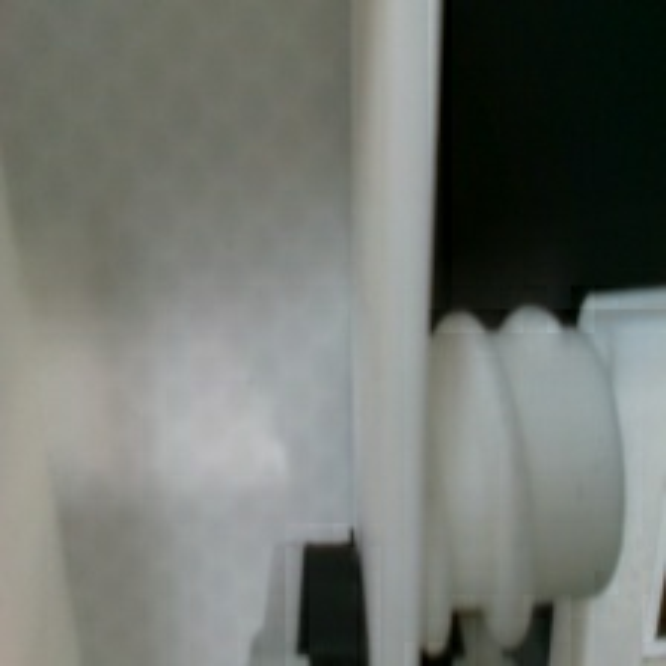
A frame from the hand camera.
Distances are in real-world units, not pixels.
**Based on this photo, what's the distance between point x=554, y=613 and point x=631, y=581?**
1.8 cm

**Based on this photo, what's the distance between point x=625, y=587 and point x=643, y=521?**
0.8 cm

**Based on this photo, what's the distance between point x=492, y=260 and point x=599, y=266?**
2.0 cm

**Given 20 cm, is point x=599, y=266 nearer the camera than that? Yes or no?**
yes

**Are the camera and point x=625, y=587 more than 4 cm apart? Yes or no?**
yes

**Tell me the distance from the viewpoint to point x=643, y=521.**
8.8 cm

